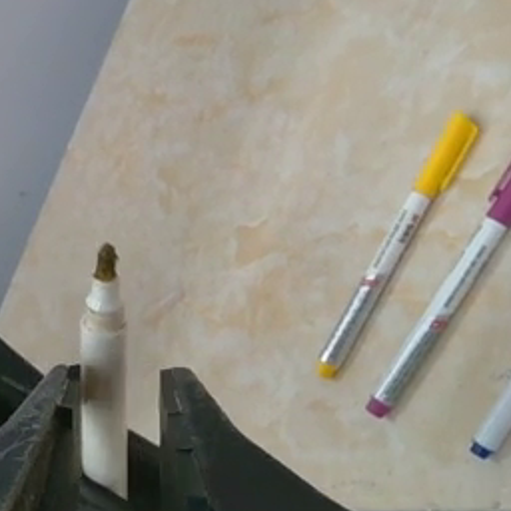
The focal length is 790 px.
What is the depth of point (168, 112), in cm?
61.0
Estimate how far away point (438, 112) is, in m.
0.385
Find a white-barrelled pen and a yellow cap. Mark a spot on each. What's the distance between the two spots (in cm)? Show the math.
White-barrelled pen: pixel (106, 310), depth ≈ 13.7 cm
Yellow cap: pixel (456, 140), depth ≈ 35.9 cm
Gap across the image ≈ 16.5 cm
Depth gap = 35.9 - 13.7 = 22.2 cm
Distance = sqrt(gap across the image^2 + depth gap^2) = sqrt(16.5^2 + 22.2^2) = 27.7 cm
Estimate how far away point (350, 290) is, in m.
0.396
